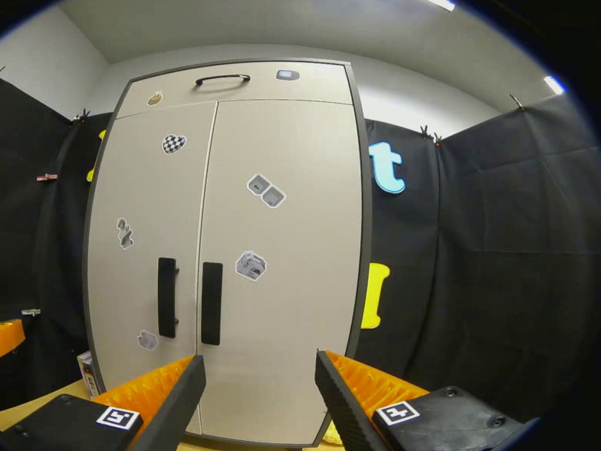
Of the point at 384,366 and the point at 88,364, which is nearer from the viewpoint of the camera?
the point at 88,364

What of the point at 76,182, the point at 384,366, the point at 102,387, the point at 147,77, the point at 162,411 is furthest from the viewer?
the point at 384,366

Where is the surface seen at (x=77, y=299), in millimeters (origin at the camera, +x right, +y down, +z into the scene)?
(-943, 345, 676)

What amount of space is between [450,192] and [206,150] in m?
1.098

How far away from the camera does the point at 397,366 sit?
3.139ft

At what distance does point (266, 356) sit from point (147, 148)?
46.9 centimetres

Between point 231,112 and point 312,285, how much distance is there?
0.366 metres

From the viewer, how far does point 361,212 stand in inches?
14.83

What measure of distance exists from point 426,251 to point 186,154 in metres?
1.066

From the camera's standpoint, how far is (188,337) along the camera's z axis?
1.082 feet

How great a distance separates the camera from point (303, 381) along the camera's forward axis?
1.087ft

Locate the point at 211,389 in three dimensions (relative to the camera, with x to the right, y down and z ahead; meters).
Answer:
(-0.142, 0.325, 0.317)

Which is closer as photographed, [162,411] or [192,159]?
[162,411]

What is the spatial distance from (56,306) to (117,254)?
0.869 metres

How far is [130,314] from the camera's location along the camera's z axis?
328 millimetres

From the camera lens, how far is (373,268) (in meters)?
0.970

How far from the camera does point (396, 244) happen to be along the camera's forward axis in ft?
3.324

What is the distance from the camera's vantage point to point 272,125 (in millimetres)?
390

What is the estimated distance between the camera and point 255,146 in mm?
380

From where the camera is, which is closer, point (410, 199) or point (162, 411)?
point (162, 411)

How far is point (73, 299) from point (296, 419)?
1.041 metres

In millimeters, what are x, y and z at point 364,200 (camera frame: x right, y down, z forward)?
(103, -46, 381)

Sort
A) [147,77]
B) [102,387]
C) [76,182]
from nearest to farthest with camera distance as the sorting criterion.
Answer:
1. [102,387]
2. [147,77]
3. [76,182]
